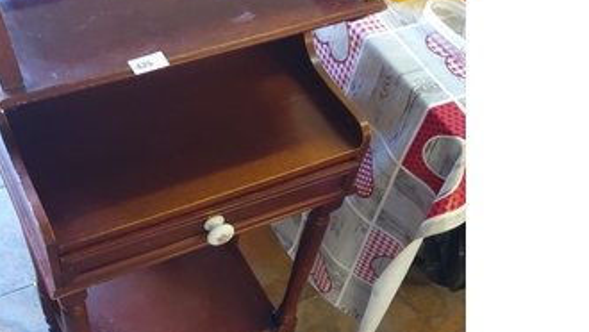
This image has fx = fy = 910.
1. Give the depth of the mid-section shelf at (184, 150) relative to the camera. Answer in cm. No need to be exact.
109 cm or so.
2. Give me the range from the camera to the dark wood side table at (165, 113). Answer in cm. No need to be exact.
The depth is 112 cm.
